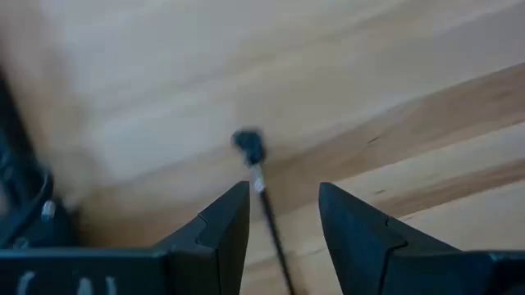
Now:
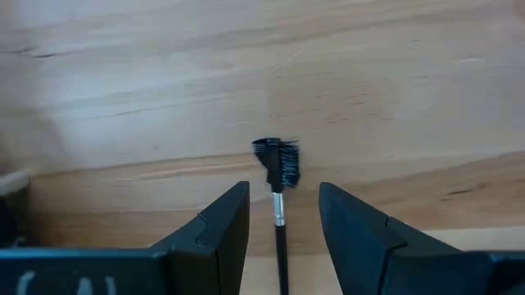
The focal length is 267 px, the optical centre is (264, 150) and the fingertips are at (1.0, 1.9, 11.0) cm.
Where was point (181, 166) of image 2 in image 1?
[185, 165]
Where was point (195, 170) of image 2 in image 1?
[195, 167]
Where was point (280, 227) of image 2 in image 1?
[262, 193]
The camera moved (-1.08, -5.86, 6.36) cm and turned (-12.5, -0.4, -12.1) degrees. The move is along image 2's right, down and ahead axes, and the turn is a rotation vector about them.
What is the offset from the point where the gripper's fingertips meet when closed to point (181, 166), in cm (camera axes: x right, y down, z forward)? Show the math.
In image 1: (185, 165)
Lens distortion: small
With the camera's turn undone = (185, 165) rotated by (12.5, 0.4, 12.1) degrees = (190, 90)
Disparity in y = 90 - 166 = -76 px
Pixels from centre = 90 - 150 = -60 px
Depth = (focal length * move down - pixels from centre * move ahead) / disparity = (267 * (-5.86) - (-60) * 6.36) / (-76) = (-1564.62 - (-381.6)) / (-76) = -1183.02 / (-76) = 15.6 cm
Right of the camera = (x - centre x) * depth / focal length = (181 - 264) * 15.6 / 267 = -4.8 cm
Down from the camera = (y - centre y) * depth / focal length = (166 - 150) * 15.6 / 267 = 0.9 cm
From the fingertips = (right, down, depth) - fingertips = (-4.8, 0.9, 15.6) - (1.0, 1.9, 11.0) = (-5.8, -1.0, 4.6) cm
Between the fingers? no
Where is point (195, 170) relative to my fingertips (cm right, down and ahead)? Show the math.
In image 1: (195, 167)
Lens distortion: small
With the camera's turn undone = (195, 167) rotated by (12.5, 0.4, 12.1) degrees = (200, 94)
Disparity in y = 94 - 170 = -76 px
Pixels from centre = 94 - 150 = -56 px
Depth = (focal length * move down - pixels from centre * move ahead) / disparity = (267 * (-5.86) - (-56) * 6.36) / (-76) = (-1564.62 - (-356.16)) / (-76) = -1208.46 / (-76) = 15.9 cm
Right of the camera = (x - centre x) * depth / focal length = (195 - 264) * 15.9 / 267 = -4.1 cm
Down from the camera = (y - centre y) * depth / focal length = (170 - 150) * 15.9 / 267 = 1.2 cm
From the fingertips = (right, down, depth) - fingertips = (-4.1, 1.2, 15.9) - (1.0, 1.9, 11.0) = (-5.1, -0.7, 4.9) cm
Between the fingers? no
